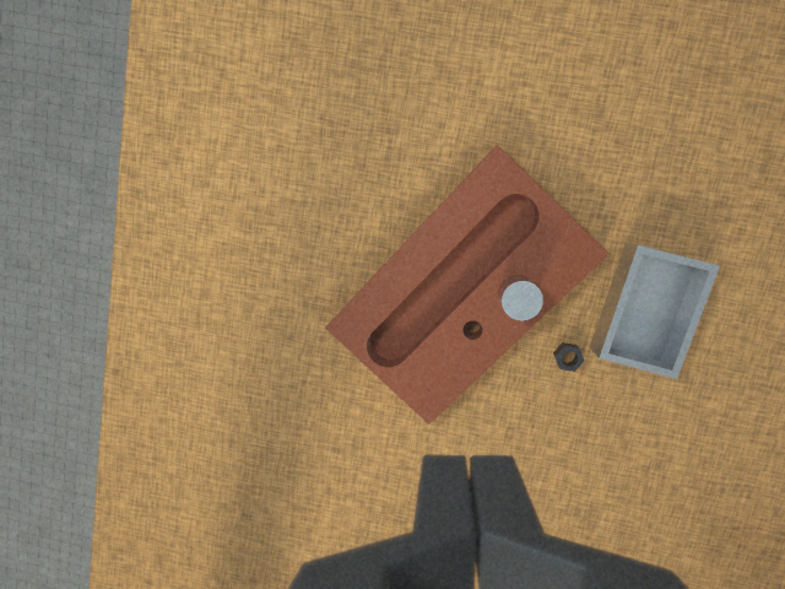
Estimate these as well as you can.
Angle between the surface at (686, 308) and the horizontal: 89 deg
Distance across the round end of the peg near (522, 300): 28 millimetres
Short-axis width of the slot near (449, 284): 33 millimetres
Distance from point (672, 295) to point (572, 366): 91 millimetres
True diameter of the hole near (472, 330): 15 millimetres
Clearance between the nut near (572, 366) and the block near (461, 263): 32 millimetres
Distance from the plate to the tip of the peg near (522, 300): 30 millimetres
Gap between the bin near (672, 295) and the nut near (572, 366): 8 millimetres
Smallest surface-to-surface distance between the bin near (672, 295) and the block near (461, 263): 15 millimetres
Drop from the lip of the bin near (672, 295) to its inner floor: 23 millimetres
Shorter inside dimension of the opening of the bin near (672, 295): 47 millimetres
